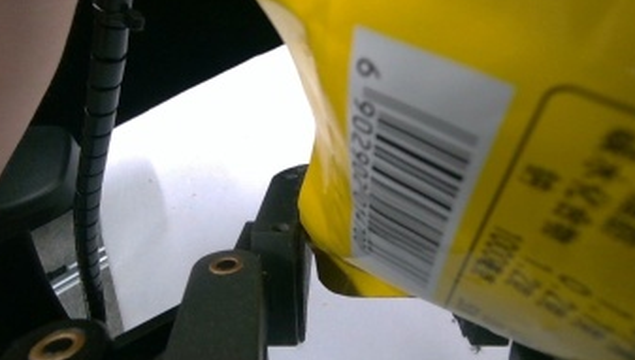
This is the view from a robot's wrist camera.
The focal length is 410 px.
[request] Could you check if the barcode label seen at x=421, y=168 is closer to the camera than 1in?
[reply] Nope.
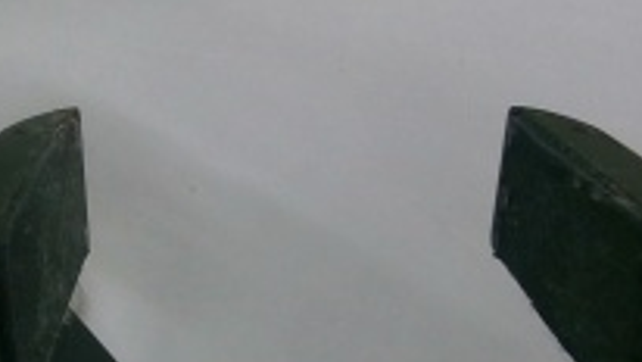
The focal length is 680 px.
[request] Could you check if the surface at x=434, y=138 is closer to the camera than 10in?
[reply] Yep.
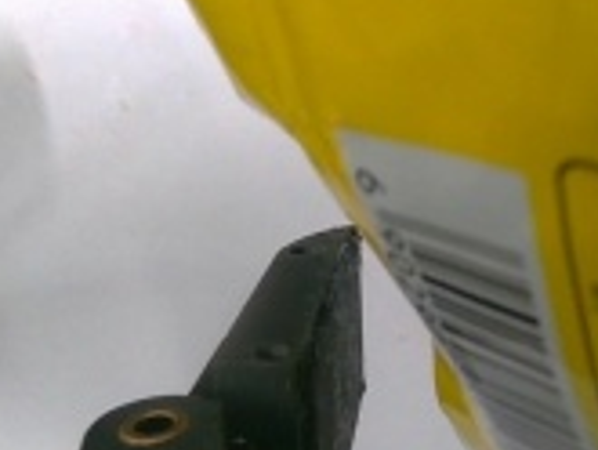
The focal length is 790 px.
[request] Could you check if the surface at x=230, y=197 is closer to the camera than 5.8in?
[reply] Nope.
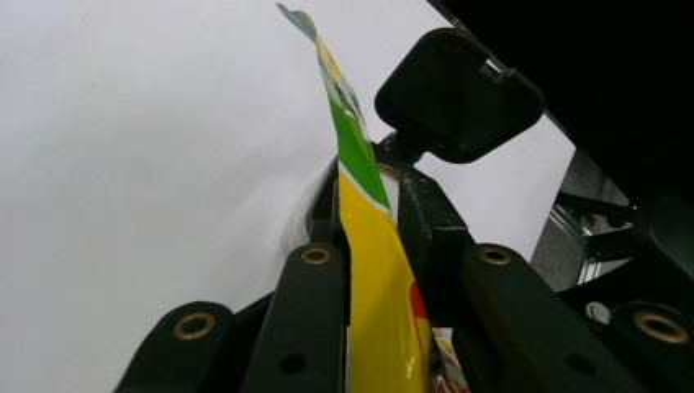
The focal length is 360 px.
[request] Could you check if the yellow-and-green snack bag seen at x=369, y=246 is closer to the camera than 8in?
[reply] Yep.
